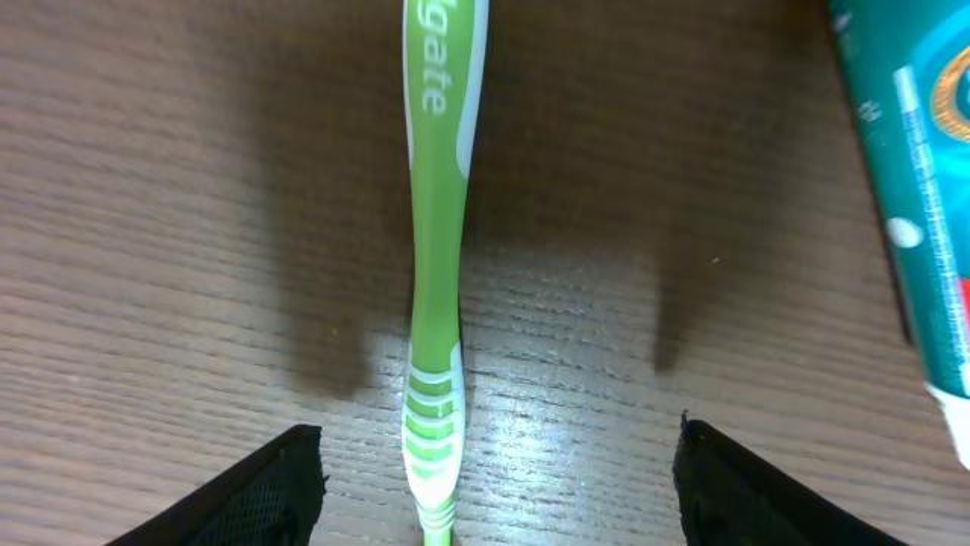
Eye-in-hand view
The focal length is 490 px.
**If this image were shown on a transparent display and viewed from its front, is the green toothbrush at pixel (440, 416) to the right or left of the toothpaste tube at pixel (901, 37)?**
left

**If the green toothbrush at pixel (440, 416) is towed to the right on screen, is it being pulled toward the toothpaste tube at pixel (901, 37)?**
yes

